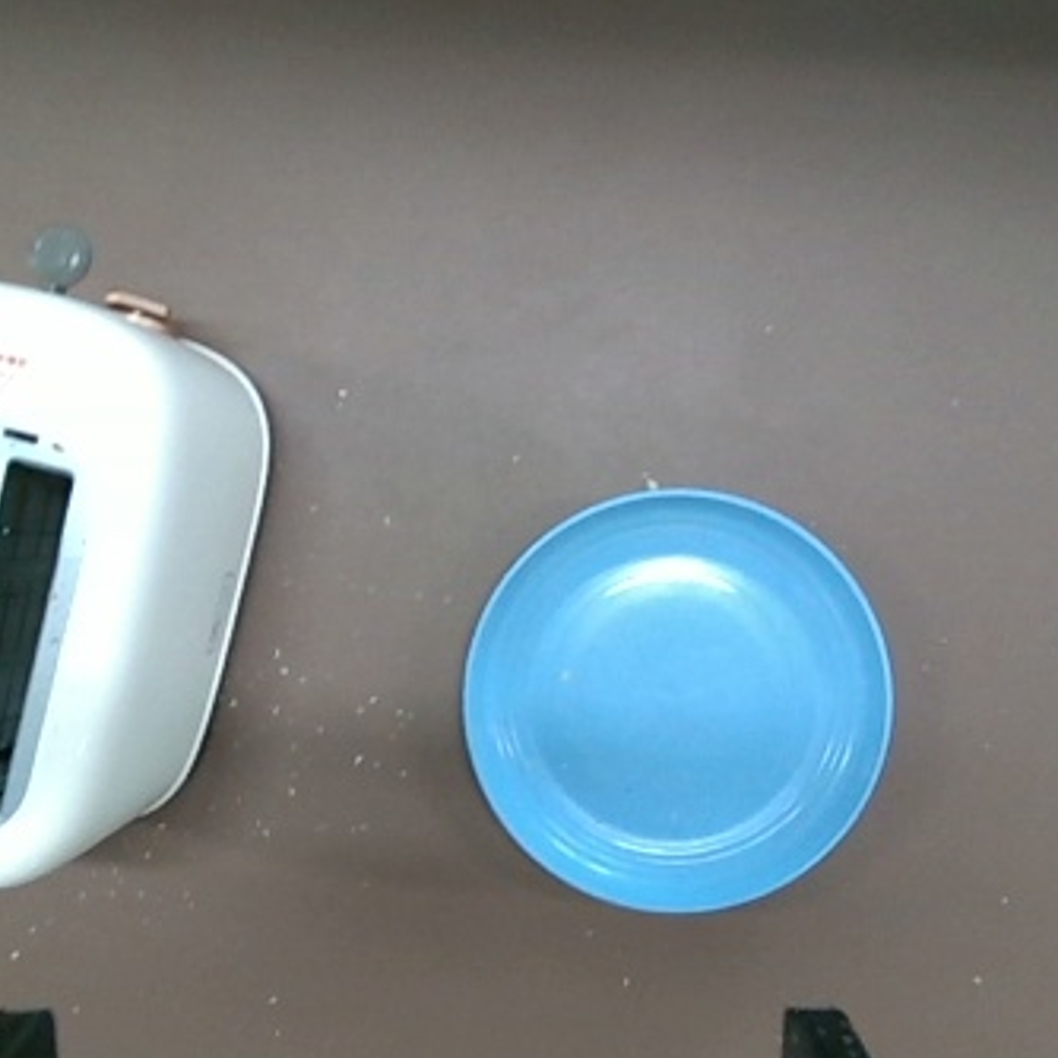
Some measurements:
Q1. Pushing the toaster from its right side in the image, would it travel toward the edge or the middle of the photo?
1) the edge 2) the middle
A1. 1

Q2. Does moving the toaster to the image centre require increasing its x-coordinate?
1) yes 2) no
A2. 1

